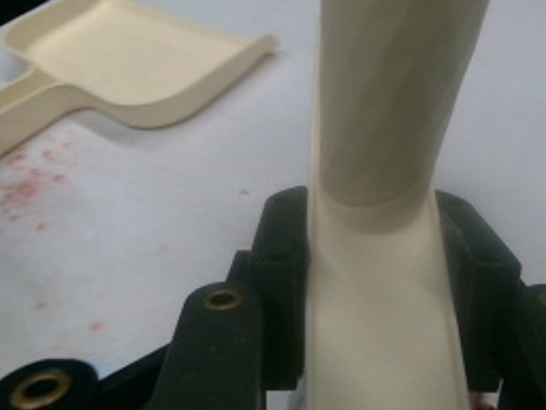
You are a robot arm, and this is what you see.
<question>Is the point at [276, 127] more in the foreground than the point at [73, 255]? Return a boolean.</question>
<answer>false</answer>
<question>Find the dustpan and give the pixel.</question>
<answer>[120, 65]</answer>
